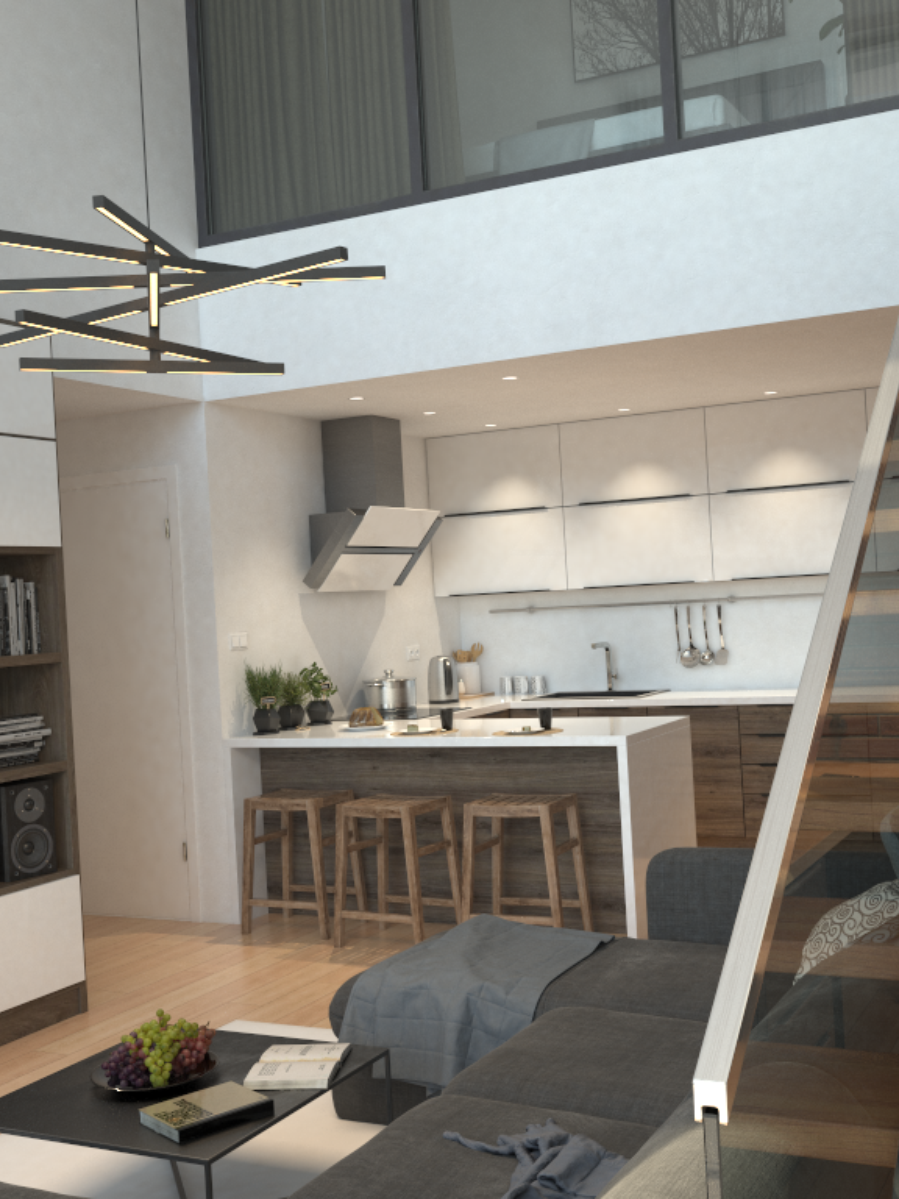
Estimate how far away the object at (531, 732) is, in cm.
586.7
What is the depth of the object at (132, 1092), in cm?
322.8
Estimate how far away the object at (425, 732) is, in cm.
611.9
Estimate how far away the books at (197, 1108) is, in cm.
295.5
